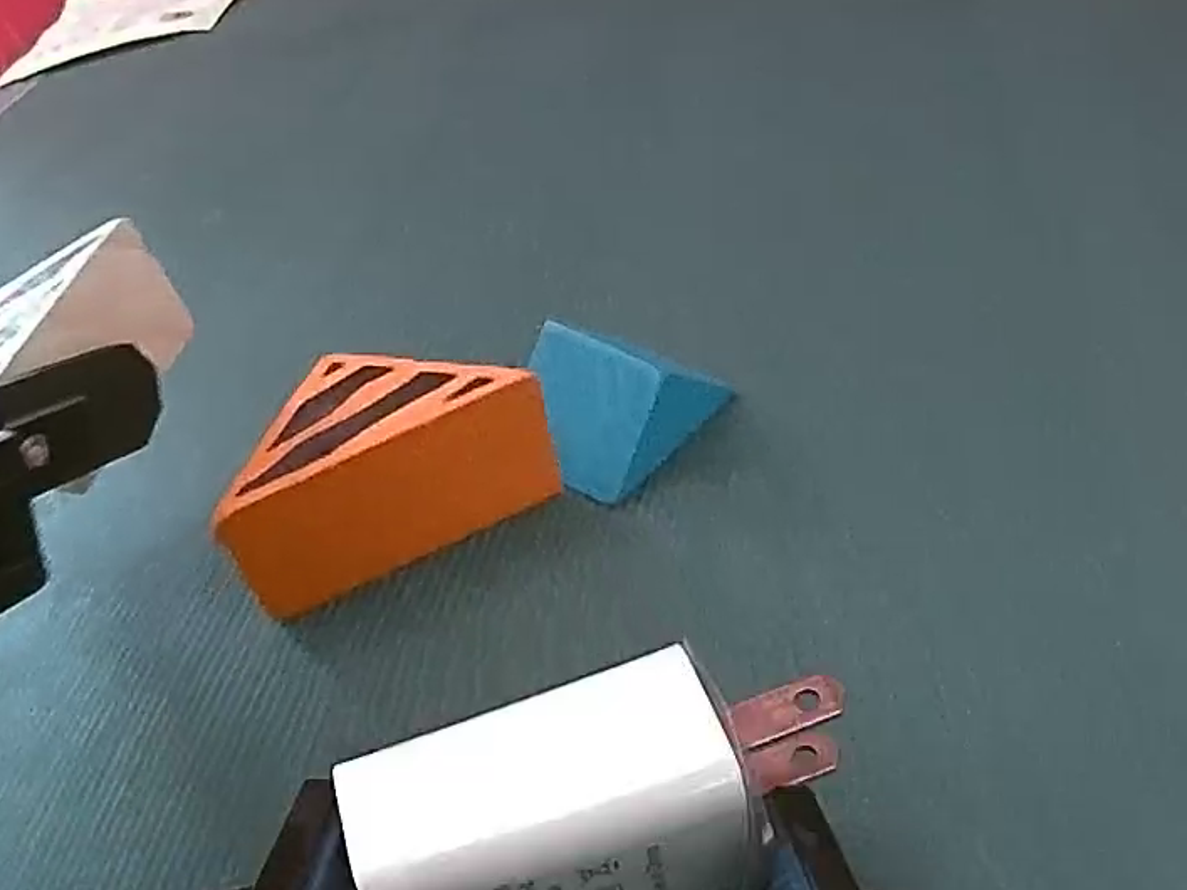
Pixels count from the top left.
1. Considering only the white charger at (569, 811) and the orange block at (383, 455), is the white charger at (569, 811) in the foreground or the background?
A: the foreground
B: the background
A
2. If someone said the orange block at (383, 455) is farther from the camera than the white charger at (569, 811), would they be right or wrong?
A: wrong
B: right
B
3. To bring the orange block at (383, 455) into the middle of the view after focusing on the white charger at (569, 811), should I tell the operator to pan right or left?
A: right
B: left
B
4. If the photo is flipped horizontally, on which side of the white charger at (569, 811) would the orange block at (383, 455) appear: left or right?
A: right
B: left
A
